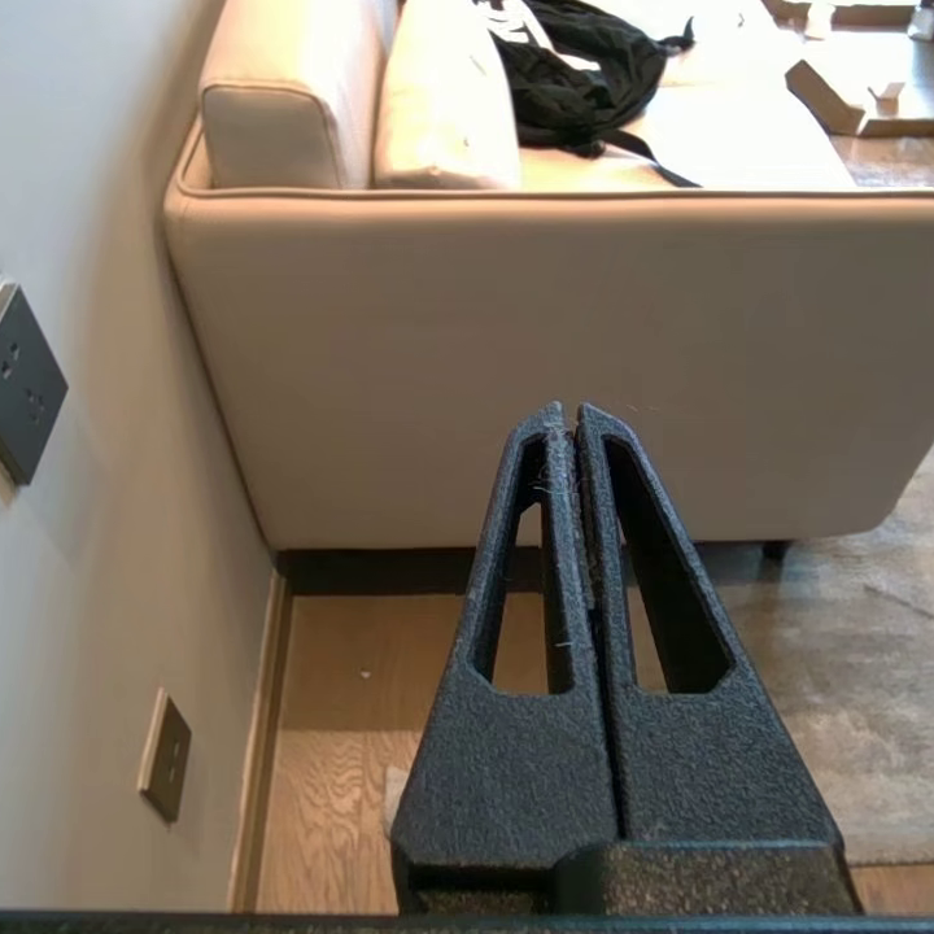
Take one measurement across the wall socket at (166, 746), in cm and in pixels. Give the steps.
True span ≈ 8.7 cm
Opposite edges: (156, 810), (174, 705)
Apparent span = sqrt((174 - 156)^2 + (810 - 705)^2) = 107 px
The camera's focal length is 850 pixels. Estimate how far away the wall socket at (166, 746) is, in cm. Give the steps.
Distance = focal length * true span / apparent span = 850 * 8.7 / 107 = 69.1 cm
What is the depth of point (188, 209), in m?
0.72
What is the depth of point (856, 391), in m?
0.94
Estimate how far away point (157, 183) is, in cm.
72.9
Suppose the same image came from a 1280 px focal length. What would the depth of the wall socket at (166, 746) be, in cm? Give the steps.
Distance = focal length * true span / apparent span = 1280 * 8.7 / 107 = 104.1 cm
